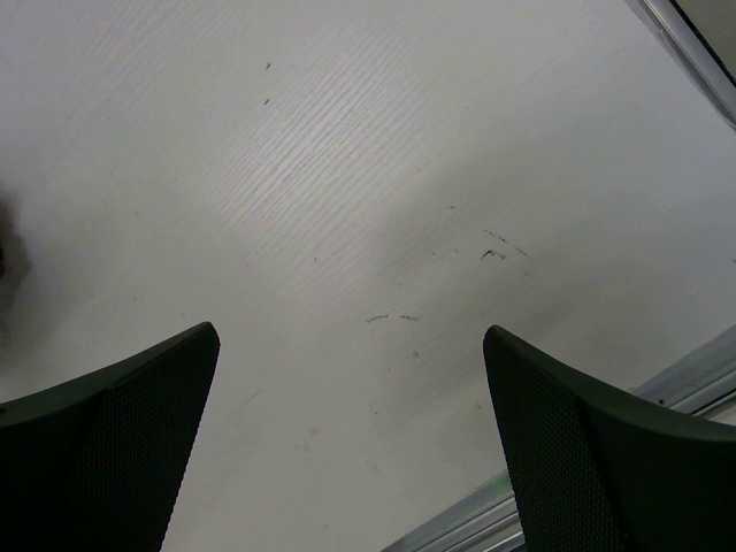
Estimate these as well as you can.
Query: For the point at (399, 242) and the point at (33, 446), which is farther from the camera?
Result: point at (399, 242)
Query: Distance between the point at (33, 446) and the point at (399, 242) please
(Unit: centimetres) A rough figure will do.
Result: 24
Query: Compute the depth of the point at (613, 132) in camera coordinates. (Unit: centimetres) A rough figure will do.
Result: 26
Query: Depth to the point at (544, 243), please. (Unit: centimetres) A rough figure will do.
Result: 28
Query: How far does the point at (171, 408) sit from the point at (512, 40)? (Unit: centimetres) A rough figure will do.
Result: 26
